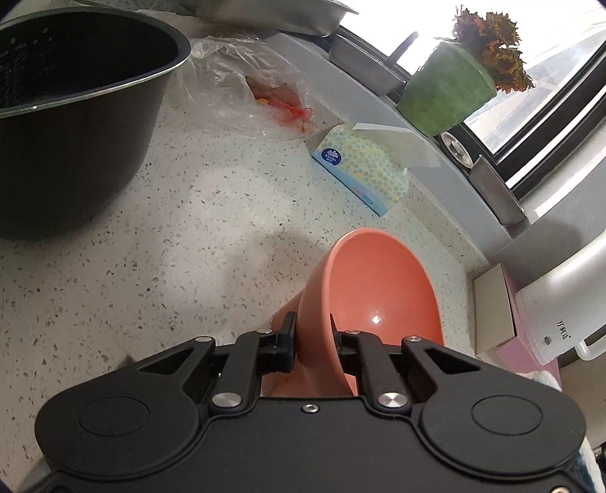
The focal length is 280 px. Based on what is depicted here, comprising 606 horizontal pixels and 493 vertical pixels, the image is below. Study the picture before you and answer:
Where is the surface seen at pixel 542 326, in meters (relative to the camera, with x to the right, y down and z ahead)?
(0.338, 0.112, 0.298)

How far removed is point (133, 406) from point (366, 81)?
1.544 feet

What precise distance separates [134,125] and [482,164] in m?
0.466

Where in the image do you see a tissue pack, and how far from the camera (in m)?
(364, 171), 0.352 m

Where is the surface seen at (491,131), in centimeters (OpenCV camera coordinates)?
(41.0, -26.5, 50.3)

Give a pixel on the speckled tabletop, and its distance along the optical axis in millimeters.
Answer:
[152,273], 167 millimeters

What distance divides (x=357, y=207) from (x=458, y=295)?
0.212 meters

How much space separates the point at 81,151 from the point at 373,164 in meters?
0.319

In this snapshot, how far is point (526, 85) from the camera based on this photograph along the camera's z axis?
0.916ft

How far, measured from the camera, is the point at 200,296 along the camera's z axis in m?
0.180

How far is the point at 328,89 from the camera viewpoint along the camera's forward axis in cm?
40.0

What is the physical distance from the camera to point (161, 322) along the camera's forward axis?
0.154 m

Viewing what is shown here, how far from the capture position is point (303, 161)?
354 millimetres

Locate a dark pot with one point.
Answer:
[76, 114]

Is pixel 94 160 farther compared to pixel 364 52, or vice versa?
pixel 364 52

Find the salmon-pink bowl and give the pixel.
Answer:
[375, 288]

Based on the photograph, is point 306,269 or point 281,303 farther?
point 306,269

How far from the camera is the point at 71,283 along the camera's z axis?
0.420 ft

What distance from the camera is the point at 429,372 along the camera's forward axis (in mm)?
69

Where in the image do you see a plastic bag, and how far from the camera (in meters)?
[250, 95], 0.318 meters

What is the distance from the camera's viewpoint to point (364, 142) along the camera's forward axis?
346 millimetres

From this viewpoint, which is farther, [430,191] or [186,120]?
[430,191]
